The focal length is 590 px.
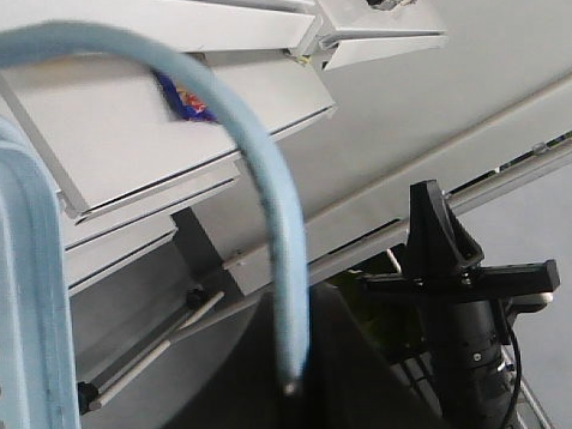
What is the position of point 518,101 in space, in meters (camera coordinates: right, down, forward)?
(0.479, -0.234, 1.202)

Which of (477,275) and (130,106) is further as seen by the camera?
(130,106)

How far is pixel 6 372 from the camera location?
10.77 inches

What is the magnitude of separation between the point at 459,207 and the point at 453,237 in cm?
64.1

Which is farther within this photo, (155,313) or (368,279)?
(155,313)

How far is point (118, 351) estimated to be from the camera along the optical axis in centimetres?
139.6

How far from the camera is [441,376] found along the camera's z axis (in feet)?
1.50

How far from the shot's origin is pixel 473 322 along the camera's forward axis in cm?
43.8

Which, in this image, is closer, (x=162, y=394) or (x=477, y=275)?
(x=477, y=275)

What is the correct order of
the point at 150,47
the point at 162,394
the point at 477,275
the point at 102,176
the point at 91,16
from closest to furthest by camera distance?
the point at 150,47
the point at 91,16
the point at 477,275
the point at 102,176
the point at 162,394

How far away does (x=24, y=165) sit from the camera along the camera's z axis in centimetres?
26.6

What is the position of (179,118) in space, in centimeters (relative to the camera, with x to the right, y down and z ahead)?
(-14.6, -13.3, 81.2)

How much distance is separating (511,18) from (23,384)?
115.1 cm

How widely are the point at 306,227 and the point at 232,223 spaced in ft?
0.67

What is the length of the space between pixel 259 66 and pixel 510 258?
22.68 inches

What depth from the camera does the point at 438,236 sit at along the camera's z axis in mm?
442

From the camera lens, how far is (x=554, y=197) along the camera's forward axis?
1010mm

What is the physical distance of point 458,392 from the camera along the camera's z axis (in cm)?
45.1

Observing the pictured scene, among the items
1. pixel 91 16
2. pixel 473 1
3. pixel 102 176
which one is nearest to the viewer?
pixel 91 16

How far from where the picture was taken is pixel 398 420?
0.256 ft

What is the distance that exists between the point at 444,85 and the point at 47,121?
34.58 inches

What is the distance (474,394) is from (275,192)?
407 millimetres

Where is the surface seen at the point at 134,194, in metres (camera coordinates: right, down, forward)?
(-0.167, -0.022, 0.663)
